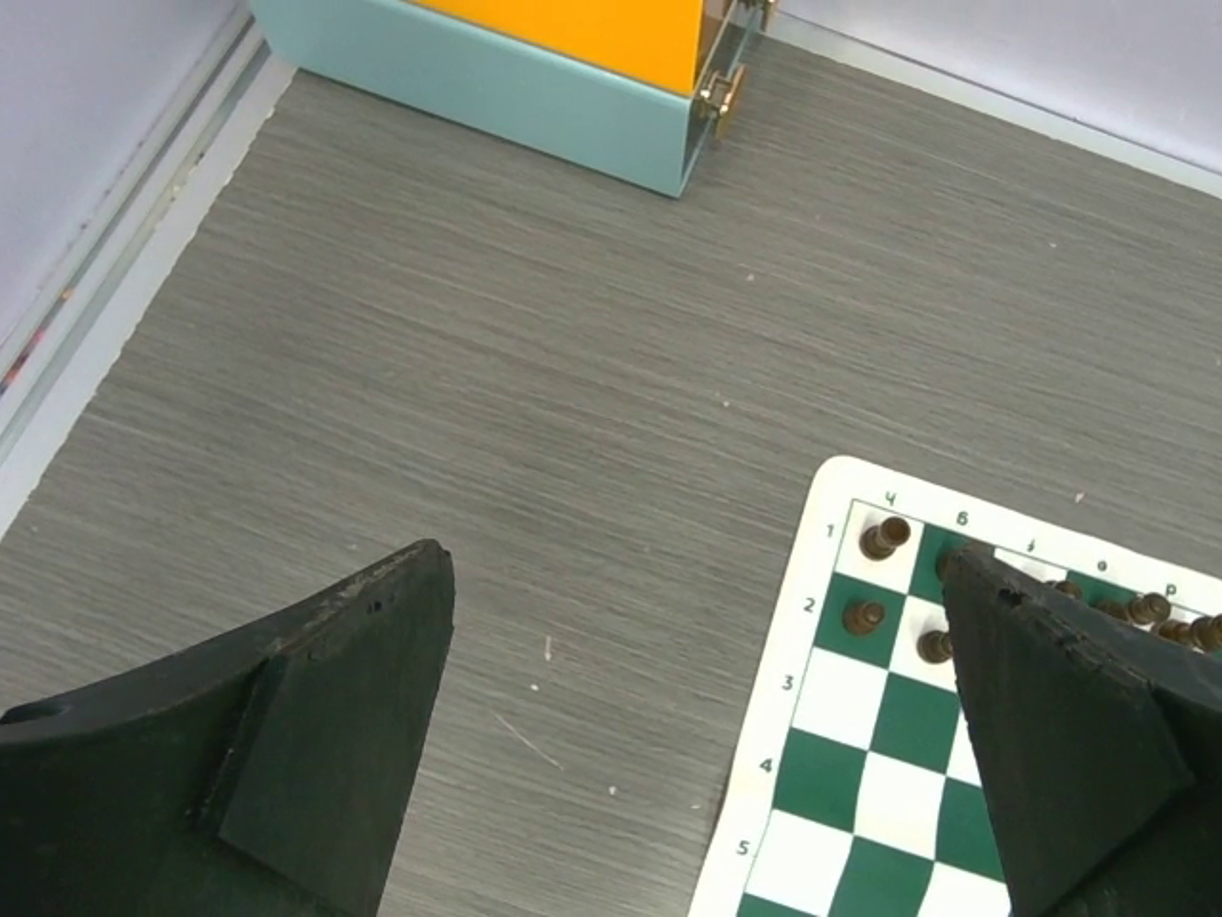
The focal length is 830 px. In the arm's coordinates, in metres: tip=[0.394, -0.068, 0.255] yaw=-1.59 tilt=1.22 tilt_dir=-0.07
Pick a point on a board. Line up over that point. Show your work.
Board: pixel (854, 826)
Going straight down, the gripper lands at: (638, 679)
Error right in the image ≈ 0.095 m
Error up in the image ≈ -0.062 m
Image right, in the arm's axes = (cos(yaw), sin(yaw)) = (cos(-1.59), sin(-1.59)) = (-0.019, -1.000)
Image up, in the arm's axes = (-sin(yaw), cos(yaw)) = (1.000, -0.019)
Move = error right × image right + error up × image up = 0.095 × (-0.019, -1.000) + (-0.062) × (1.000, -0.019) = (-0.064, -0.094) m
New position = tip + move = (0.394, -0.068) + (-0.064, -0.094) = (0.330, -0.162) m
Length of the move = √((-0.064)² + (-0.094)²) = 0.114 m
Lined up to begin with (within 0.02 m)? 0.114 ≥ 0.02, so no
